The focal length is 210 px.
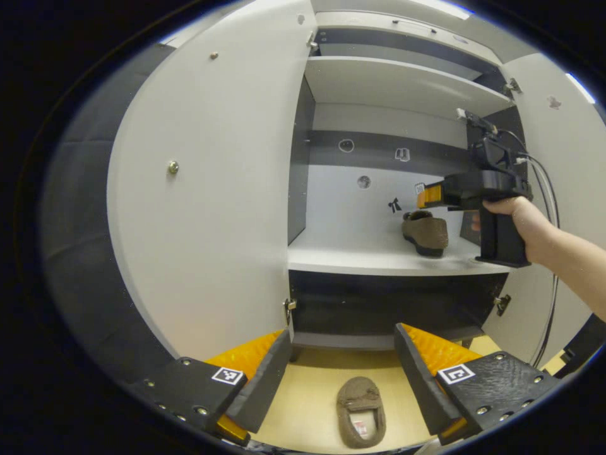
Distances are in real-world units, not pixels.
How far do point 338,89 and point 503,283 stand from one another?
0.683 meters

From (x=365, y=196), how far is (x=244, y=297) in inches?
17.37

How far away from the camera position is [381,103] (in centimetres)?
44.7

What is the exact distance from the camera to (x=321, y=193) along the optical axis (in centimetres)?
54.2

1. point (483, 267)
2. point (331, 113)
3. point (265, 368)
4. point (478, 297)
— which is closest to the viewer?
point (265, 368)

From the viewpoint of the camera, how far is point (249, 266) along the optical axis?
0.201m

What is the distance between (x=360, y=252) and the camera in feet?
1.256

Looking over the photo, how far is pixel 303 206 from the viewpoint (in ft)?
1.693

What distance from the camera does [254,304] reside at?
0.685 feet

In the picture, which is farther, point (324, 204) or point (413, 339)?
point (324, 204)

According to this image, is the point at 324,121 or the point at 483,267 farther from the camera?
the point at 324,121

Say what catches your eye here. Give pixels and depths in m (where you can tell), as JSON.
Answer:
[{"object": "shoe cabinet", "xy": [387, 259], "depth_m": 0.340}, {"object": "floor shoe", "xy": [361, 411]}]

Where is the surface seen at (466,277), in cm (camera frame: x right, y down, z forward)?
(46.2, 16.8, 41.9)

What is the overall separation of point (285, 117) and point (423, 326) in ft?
1.792

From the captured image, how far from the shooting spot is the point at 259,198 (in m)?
0.216

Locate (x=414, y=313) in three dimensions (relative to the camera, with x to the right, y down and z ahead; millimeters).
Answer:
(275, 253, 414)

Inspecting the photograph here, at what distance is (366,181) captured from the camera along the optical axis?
1.687 feet

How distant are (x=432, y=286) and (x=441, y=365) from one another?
59.2cm
